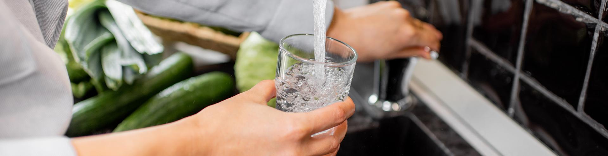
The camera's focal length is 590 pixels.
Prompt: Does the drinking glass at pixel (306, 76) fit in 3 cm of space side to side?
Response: No.

